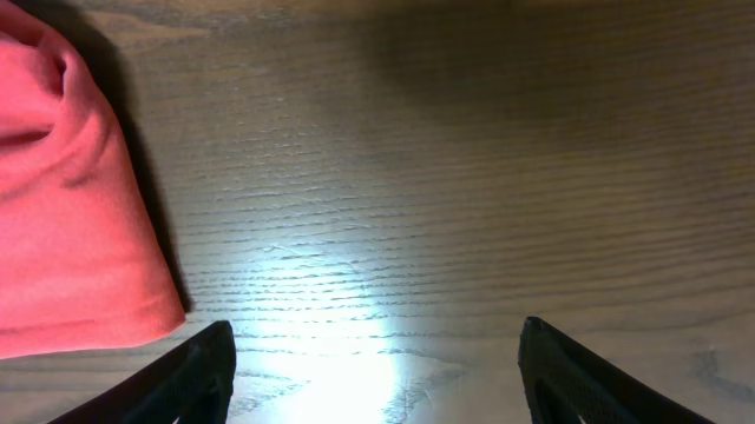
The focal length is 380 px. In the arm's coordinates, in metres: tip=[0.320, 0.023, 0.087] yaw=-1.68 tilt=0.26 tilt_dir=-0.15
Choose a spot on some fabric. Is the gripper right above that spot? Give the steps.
Fabric: at (87, 287)
Going straight down, the gripper lands at: (372, 247)
Error right in the image ≈ -0.143 m
Error up in the image ≈ -0.022 m
Image right, in the arm's axes = (cos(yaw), sin(yaw)) = (cos(-1.68), sin(-1.68)) = (-0.109, -0.994)
Image up, in the arm's axes = (-sin(yaw), cos(yaw)) = (0.994, -0.109)
Move = error right × image right + error up × image up = -0.143 × (-0.109, -0.994) + (-0.022) × (0.994, -0.109) = (-0.006, 0.145) m
Goal = tip + move = (0.320, 0.023) + (-0.006, 0.145) = (0.314, 0.168) m
Length of the move = √((-0.006)² + 0.145²) = 0.145 m
Lined up (within 0.02 m)? 0.145 ≥ 0.02, so no
